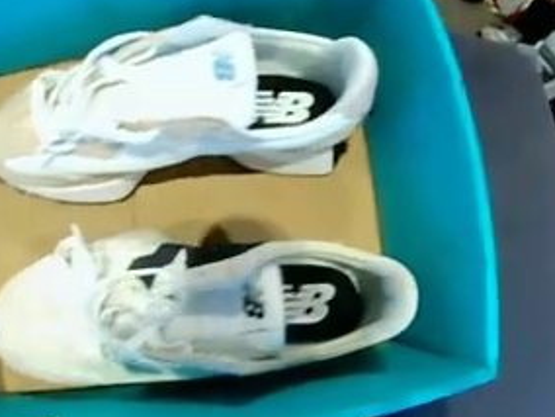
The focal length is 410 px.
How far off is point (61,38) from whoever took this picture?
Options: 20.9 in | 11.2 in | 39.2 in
11.2 in
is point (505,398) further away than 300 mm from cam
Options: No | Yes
Yes
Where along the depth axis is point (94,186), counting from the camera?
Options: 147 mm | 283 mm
283 mm
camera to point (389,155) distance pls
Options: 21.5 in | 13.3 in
13.3 in
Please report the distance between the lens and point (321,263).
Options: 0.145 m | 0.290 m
0.290 m
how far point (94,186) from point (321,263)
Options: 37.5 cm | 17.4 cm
17.4 cm
